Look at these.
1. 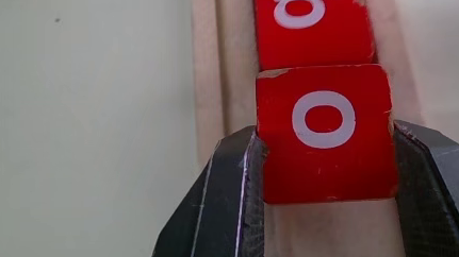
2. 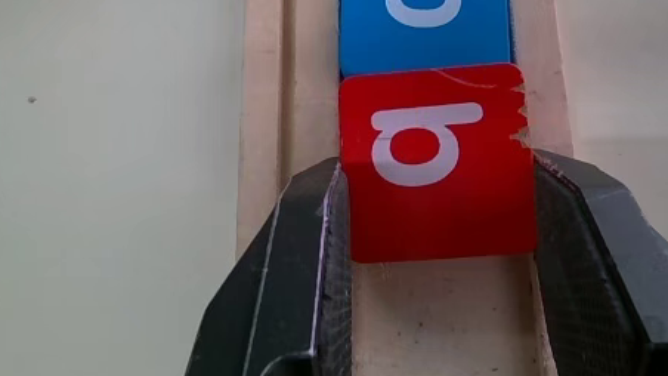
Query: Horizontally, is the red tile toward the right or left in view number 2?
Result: right
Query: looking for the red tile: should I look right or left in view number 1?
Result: right
